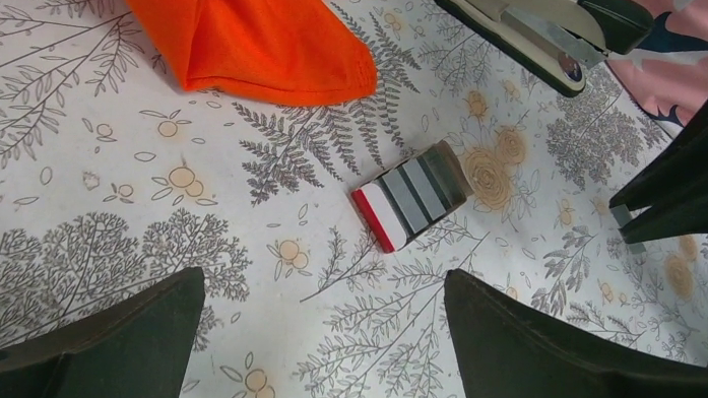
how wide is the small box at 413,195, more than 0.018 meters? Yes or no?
Yes

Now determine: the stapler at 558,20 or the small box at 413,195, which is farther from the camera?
The stapler

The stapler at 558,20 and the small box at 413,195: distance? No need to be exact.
Roughly 19 centimeters

